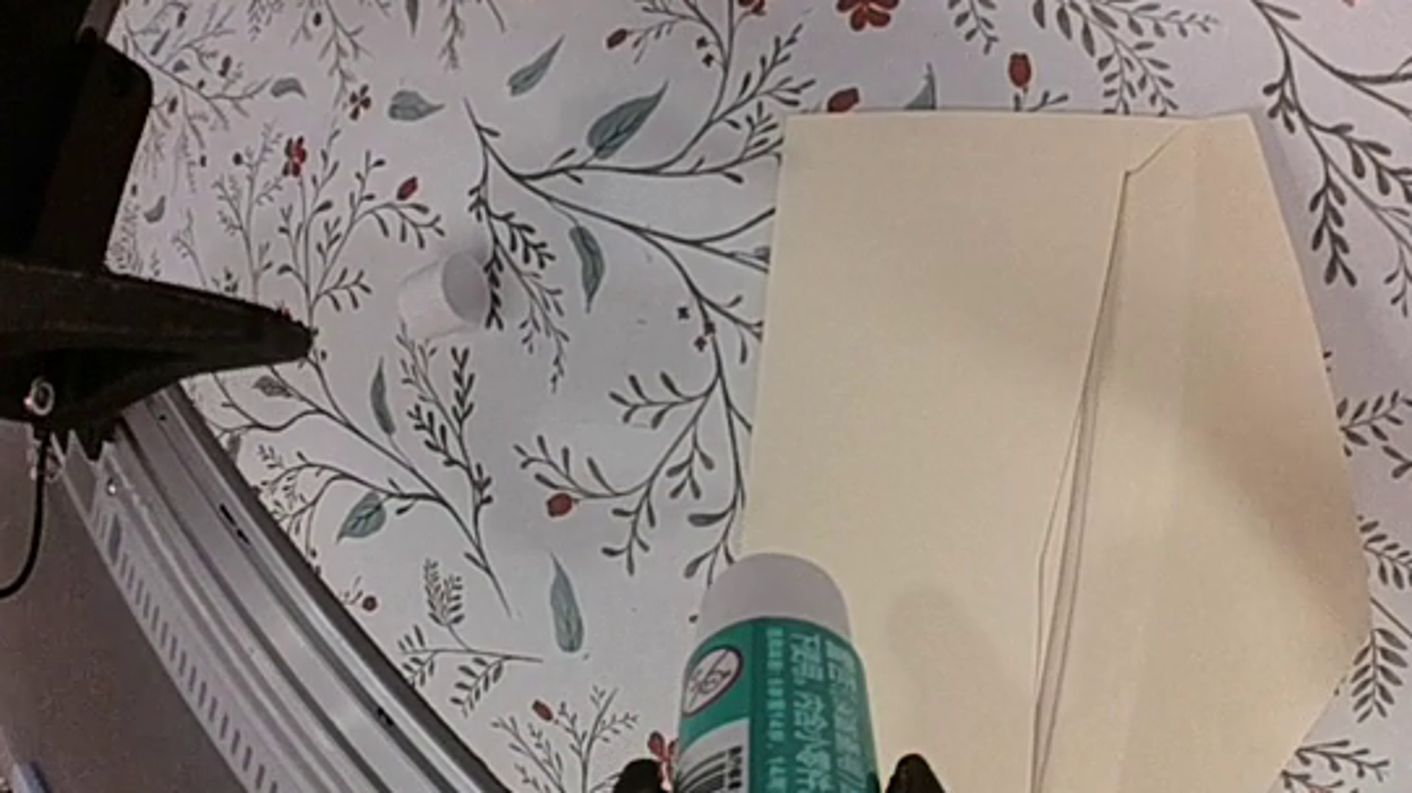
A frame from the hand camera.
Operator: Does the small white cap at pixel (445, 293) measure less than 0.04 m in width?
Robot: Yes
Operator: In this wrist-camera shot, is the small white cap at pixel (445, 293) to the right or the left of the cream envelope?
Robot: Left
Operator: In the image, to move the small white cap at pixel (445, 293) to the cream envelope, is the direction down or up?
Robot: Down
